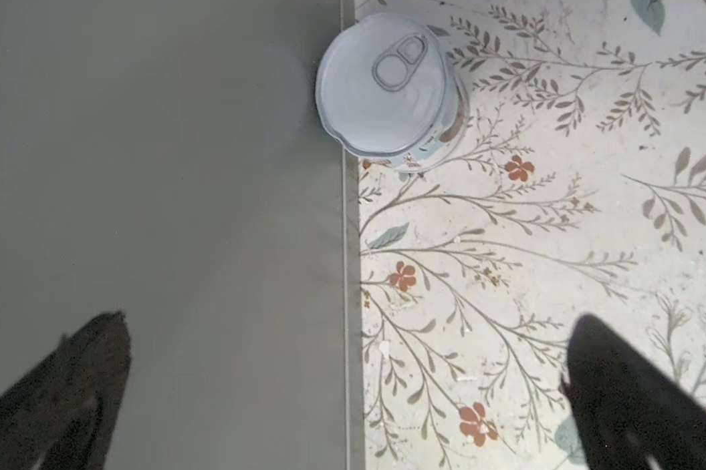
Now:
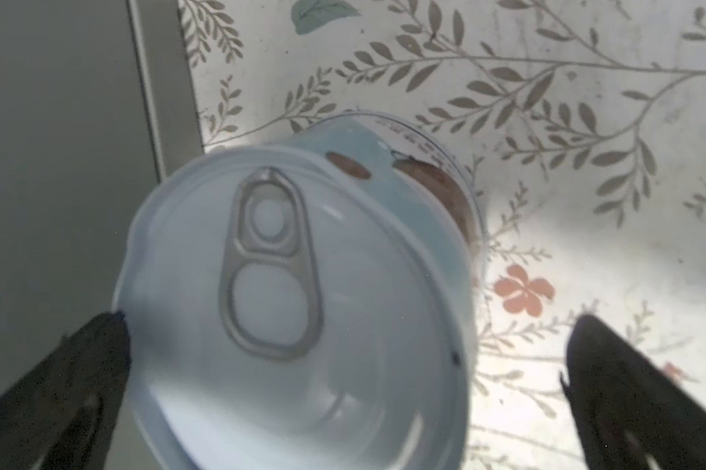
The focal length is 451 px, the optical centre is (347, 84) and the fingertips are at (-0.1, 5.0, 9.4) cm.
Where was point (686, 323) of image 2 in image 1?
[595, 182]
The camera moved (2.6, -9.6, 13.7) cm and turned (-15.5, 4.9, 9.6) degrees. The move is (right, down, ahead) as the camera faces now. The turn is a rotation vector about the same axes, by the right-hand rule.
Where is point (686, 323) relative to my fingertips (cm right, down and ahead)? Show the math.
Same point in image 1: (595, 182)
Lens distortion: small
Without the rotation = (595, 182) rotated by (15.5, -4.9, -9.6) degrees = (547, 20)
Parallax in y = 20 − 323 = -303 px
Pixels from centre = 20 − 84 = -64 px
Depth = (focal length × move down − pixels from centre × move ahead) ÷ parallax = (451 × (-9.6) − (-64) × 13.7) ÷ (-303) = (-4329.6 − (-876.8)) ÷ (-303) = -3452.8 ÷ (-303) = 11.4 cm
Right of the camera ≈ 8.6 cm
Down from the camera ≈ 5.7 cm
From the fingertips = (right, down, depth) − fingertips = (8.6, 5.7, 11.4) − (-0.1, 5.0, 9.4) = (8.7, 0.7, 2.0) cm
If I closed now, would that point be between the fingertips? no
